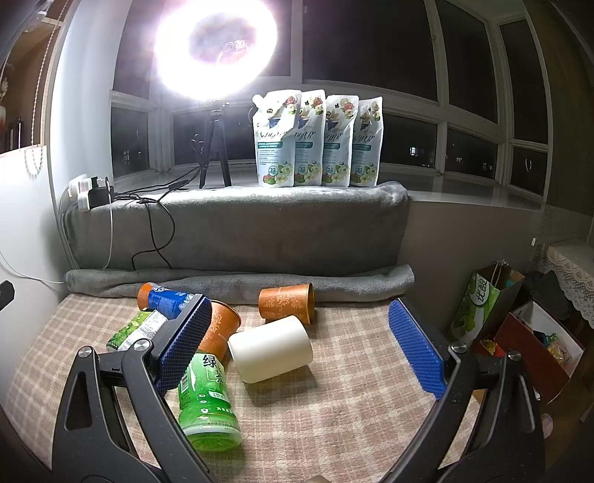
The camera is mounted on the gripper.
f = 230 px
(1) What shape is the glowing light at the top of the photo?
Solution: A ring
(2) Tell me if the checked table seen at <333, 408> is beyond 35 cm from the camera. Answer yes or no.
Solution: no
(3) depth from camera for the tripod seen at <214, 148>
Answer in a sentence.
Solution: The tripod seen at <214, 148> has a depth from the camera of 44 cm.
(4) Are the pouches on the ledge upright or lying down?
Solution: Upright
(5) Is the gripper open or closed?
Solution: The gripper is open.
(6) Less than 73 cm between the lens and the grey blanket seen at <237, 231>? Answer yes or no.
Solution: yes
